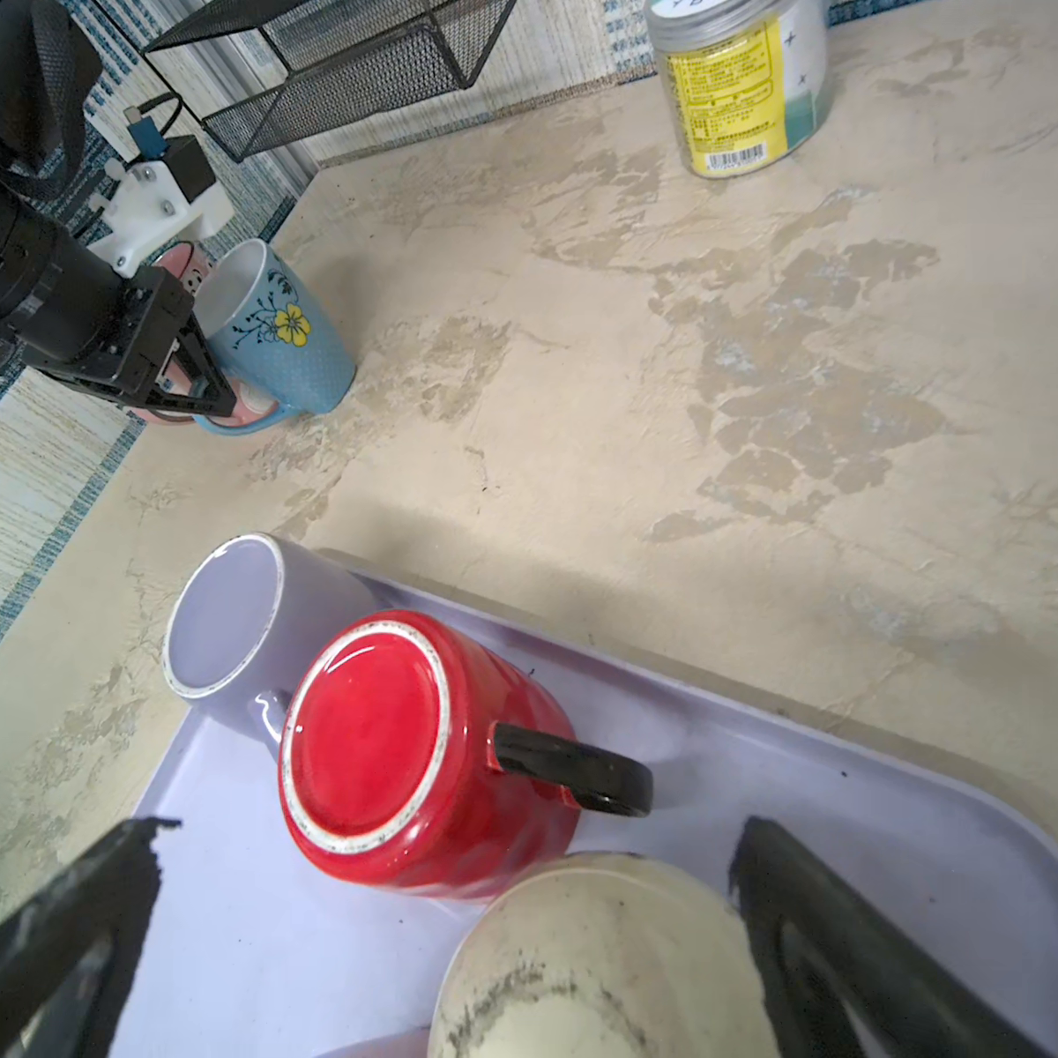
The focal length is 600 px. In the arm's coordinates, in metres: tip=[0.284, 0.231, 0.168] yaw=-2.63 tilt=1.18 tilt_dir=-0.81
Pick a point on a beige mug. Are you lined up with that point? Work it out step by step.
Beige mug: at (592, 953)
Where the gripper would land if it went straight down: (588, 906)
Offset right in the image ~ 0.002 m
Offset up in the image ~ -0.009 m
Image right, in the arm's axes = (cos(yaw), sin(yaw)) = (cos(-2.63), sin(-2.63)) = (-0.872, -0.490)
Image up, in the arm's axes = (-sin(yaw), cos(yaw)) = (0.490, -0.872)
Move = offset right * image right + offset up * image up = 0.002 * (-0.872, -0.490) + (-0.009) * (0.490, -0.872) = (-0.006, 0.007) m
Goal = tip + move = (0.284, 0.231) + (-0.006, 0.007) = (0.278, 0.238) m
Distance to move = sqrt((-0.006)**2 + 0.007**2) = 0.009 m
Lined up (within 0.02 m)? 0.009 < 0.02, so yes
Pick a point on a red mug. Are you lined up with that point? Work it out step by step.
Red mug: at (389, 733)
Where the gripper would land if it went straight down: (588, 906)
Offset right in the image ~ -0.057 m
Offset up in the image ~ 0.047 m
Image right, in the arm's axes = (cos(yaw), sin(yaw)) = (cos(-2.63), sin(-2.63)) = (-0.872, -0.490)
Image up, in the arm's axes = (-sin(yaw), cos(yaw)) = (0.490, -0.872)
Move = offset right * image right + offset up * image up = -0.057 * (-0.872, -0.490) + 0.047 * (0.490, -0.872) = (0.073, -0.013) m
Goal = tip + move = (0.284, 0.231) + (0.073, -0.013) = (0.357, 0.218) m
Distance to move = sqrt(0.073**2 + (-0.013)**2) = 0.074 m
Lined up (within 0.02 m)? 0.074 >= 0.02, so no
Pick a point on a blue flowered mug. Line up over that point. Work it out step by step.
Blue flowered mug: at (288, 339)
Where the gripper would land if it went straight down: (588, 906)
Offset right in the image ~ -0.165 m
Offset up in the image ~ 0.317 m
Image right, in the arm's axes = (cos(yaw), sin(yaw)) = (cos(-2.63), sin(-2.63)) = (-0.872, -0.490)
Image up, in the arm's axes = (-sin(yaw), cos(yaw)) = (0.490, -0.872)
Move = offset right * image right + offset up * image up = -0.165 * (-0.872, -0.490) + 0.317 * (0.490, -0.872) = (0.299, -0.196) m
Goal = tip + move = (0.284, 0.231) + (0.299, -0.196) = (0.583, 0.035) m
Distance to move = sqrt(0.299**2 + (-0.196)**2) = 0.358 m
Lined up to begin with (within 0.02 m)? 0.358 >= 0.02, so no
